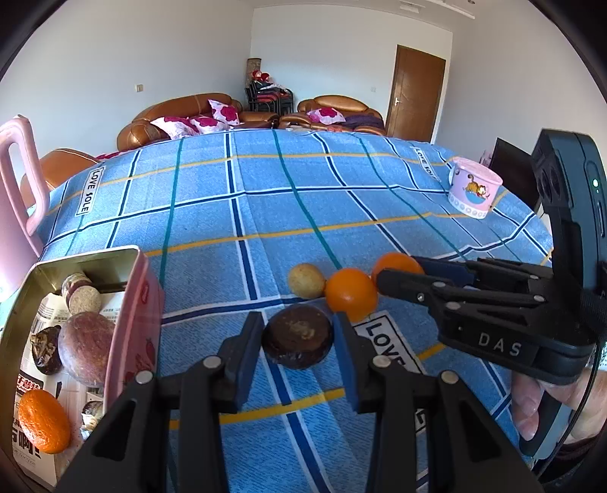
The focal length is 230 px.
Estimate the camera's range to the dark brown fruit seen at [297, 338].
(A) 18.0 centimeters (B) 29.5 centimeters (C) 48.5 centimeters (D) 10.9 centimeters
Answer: (D) 10.9 centimeters
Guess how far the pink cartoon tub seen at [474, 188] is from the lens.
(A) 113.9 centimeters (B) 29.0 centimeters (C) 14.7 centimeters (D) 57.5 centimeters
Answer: (B) 29.0 centimeters
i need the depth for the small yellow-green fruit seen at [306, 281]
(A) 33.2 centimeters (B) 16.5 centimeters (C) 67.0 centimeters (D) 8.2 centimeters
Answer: (B) 16.5 centimeters
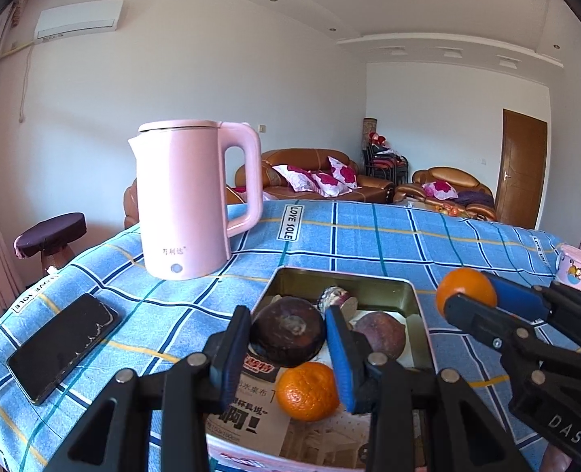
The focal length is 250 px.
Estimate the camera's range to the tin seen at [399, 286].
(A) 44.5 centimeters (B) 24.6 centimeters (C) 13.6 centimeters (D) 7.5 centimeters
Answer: (B) 24.6 centimeters
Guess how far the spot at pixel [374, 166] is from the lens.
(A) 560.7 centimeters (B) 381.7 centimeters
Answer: (B) 381.7 centimeters
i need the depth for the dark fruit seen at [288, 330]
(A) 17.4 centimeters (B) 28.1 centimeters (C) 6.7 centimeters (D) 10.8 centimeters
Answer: (D) 10.8 centimeters
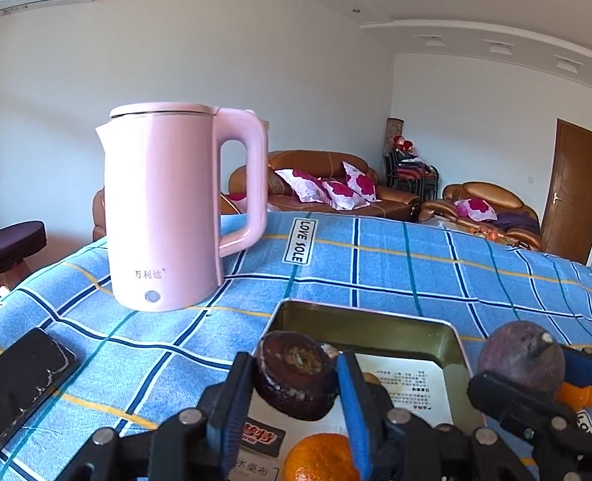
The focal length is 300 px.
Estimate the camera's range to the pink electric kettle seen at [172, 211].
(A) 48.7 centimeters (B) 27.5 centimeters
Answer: (B) 27.5 centimeters
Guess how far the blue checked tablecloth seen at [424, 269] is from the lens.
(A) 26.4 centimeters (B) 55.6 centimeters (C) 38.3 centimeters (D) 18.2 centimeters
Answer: (C) 38.3 centimeters
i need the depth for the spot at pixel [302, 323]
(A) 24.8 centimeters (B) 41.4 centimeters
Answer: (A) 24.8 centimeters
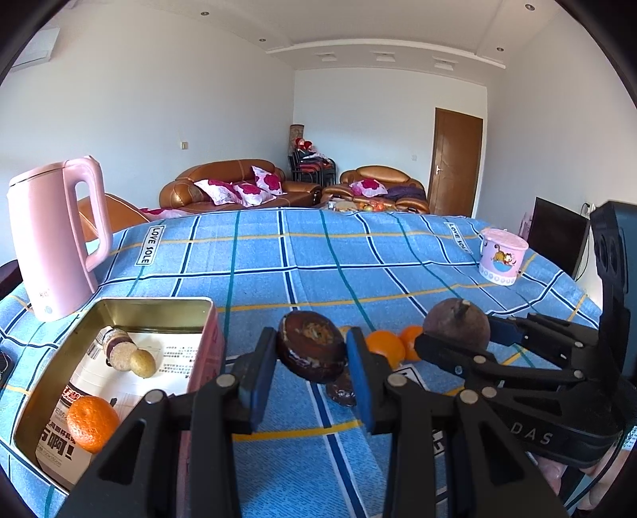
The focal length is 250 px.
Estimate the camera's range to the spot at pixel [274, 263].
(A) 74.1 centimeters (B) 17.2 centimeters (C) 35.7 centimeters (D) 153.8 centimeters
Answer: (C) 35.7 centimeters
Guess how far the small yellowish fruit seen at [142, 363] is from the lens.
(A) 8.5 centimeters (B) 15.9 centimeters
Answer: (B) 15.9 centimeters
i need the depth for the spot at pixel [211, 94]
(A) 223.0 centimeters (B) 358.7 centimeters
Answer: (A) 223.0 centimeters
